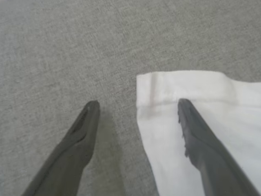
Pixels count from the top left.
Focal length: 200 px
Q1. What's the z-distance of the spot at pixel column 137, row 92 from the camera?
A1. 0.111m.

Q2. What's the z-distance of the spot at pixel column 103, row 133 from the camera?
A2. 0.106m.

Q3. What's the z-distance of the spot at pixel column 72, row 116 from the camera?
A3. 0.109m.

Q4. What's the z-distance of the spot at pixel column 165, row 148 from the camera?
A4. 0.102m.

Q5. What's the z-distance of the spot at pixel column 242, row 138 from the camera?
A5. 0.097m.

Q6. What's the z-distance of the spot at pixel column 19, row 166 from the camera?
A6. 0.103m.

